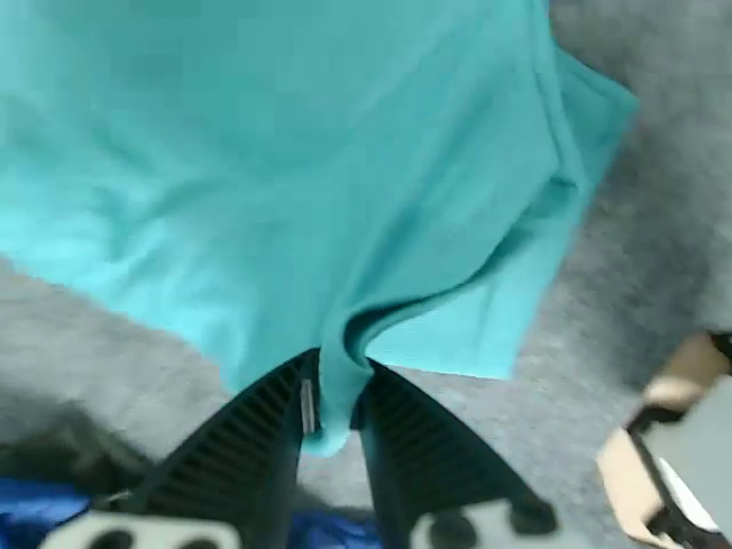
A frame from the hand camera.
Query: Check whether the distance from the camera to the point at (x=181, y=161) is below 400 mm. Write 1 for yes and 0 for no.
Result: 1
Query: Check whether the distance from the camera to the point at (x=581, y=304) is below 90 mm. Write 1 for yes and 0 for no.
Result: 0
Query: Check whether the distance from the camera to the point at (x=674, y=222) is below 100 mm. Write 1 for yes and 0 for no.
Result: 0
